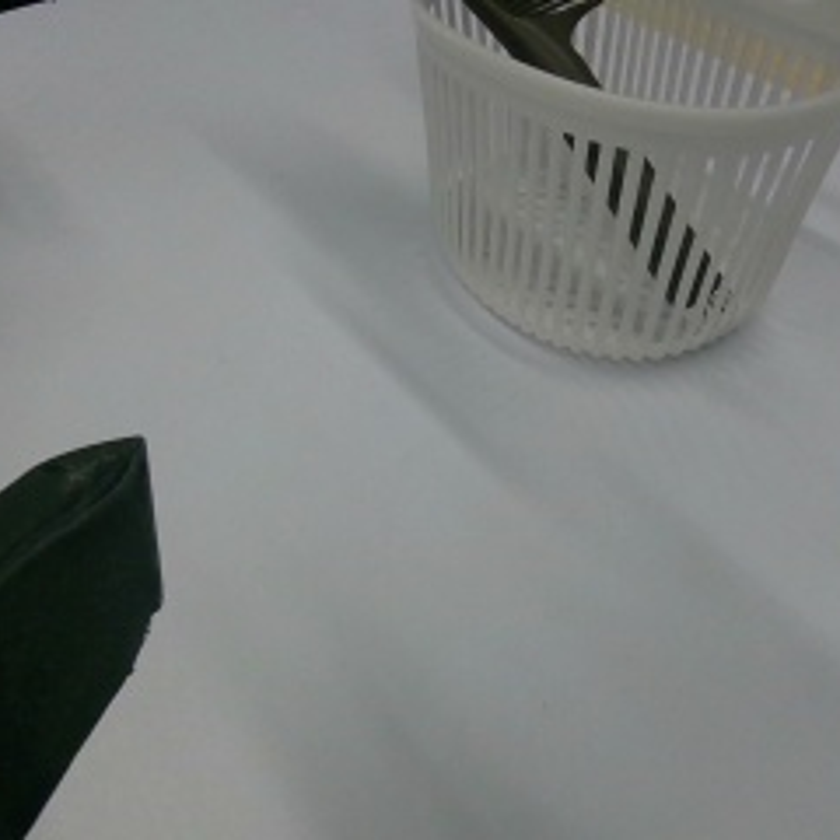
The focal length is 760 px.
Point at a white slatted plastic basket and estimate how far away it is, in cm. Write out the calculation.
Location: (736, 78)
Endpoints: (432, 180), (820, 180)
Size in the image = 820 − 432 = 388 px
Real size ≈ 11.7 cm
Distance = focal length × real size / size in the image = 760 × 11.7 / 388 = 22.9 cm
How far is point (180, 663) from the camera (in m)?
0.194
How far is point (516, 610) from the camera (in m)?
0.200
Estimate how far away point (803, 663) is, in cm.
18.9
